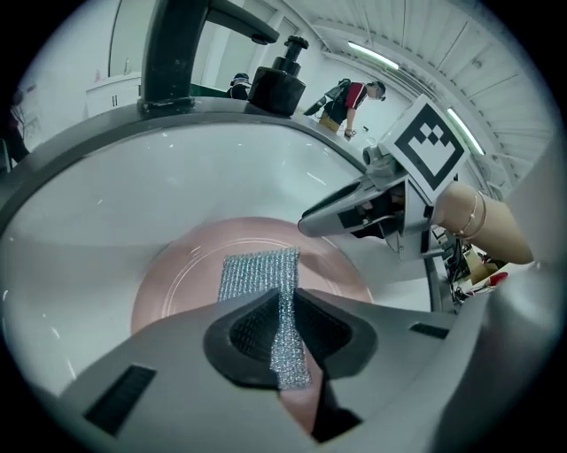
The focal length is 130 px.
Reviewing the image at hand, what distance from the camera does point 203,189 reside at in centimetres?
14.2

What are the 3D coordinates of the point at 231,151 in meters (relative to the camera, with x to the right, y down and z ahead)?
(-0.066, -0.093, 0.149)

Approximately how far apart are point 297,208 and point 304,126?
0.488 feet

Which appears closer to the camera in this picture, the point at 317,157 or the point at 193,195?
the point at 193,195

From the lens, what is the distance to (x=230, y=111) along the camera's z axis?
4.63 inches

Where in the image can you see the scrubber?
(258, 274)

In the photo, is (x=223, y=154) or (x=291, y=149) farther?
(x=291, y=149)

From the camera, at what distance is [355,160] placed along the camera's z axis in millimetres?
206

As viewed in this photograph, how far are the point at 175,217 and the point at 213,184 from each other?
60 millimetres

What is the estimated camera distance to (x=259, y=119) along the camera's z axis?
15.2 cm

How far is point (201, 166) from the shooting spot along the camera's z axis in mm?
127

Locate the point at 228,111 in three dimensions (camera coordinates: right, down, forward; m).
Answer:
(-0.063, -0.130, 0.116)

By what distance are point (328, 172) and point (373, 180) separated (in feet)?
0.399

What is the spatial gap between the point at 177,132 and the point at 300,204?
0.202 meters

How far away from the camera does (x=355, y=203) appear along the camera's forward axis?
0.122 m

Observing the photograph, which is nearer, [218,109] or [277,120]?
[218,109]

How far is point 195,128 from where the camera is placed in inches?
3.89

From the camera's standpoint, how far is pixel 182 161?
0.106m
